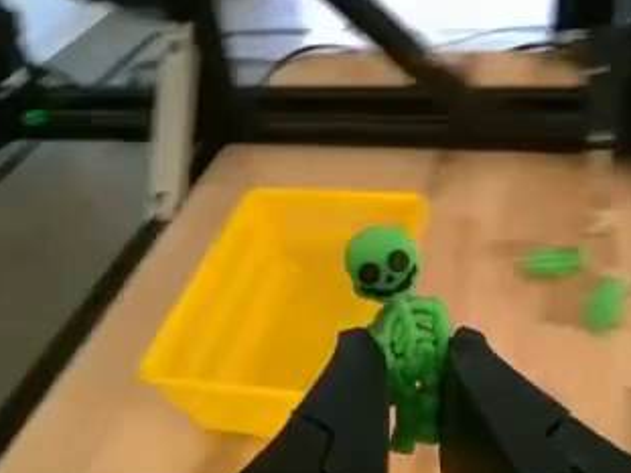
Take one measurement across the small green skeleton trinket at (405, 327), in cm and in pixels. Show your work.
True size ≈ 3.5 cm
Edge pixels: (380, 229), (436, 443)
Size in the image = √((436 - 380)² + (443 - 229)²) = 221 px
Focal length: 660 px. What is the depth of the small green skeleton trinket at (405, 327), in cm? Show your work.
Depth = focal length · true size / size in the image = 660 · 3.5 / 221 = 10.5 cm
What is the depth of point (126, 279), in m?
0.445
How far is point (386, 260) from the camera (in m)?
0.107
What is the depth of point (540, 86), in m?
0.551
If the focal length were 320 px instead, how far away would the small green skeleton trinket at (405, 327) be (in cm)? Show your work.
Depth = focal length · true size / size in the image = 320 · 3.5 / 221 = 5.1 cm
